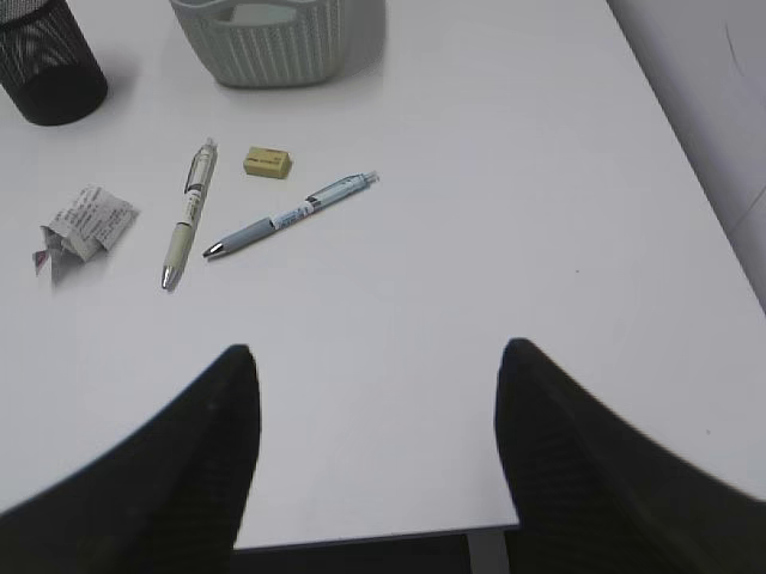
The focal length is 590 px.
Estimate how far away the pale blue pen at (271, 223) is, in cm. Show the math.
True span ~ 14.3 cm
Edges: (205, 256), (376, 173)
Apparent span = sqrt((376 - 205)**2 + (256 - 173)**2) = 190 px
Depth = focal length * true span / apparent span = 590 * 14.3 / 190 = 44.4 cm
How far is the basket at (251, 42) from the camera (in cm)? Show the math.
True span ~ 12.7 cm
Edges: (190, 43), (345, 43)
Apparent span = 345 - 190 = 155 px
Depth = focal length * true span / apparent span = 590 * 12.7 / 155 = 48.3 cm
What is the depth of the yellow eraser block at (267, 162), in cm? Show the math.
True span ~ 3.5 cm
Edges: (246, 160), (291, 166)
Apparent span = sqrt((291 - 246)**2 + (166 - 160)**2) = 45 px
Depth = focal length * true span / apparent span = 590 * 3.5 / 45 = 45.9 cm
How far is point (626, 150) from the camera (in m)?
0.465
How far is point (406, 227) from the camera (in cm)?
43.0
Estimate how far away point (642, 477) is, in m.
0.073
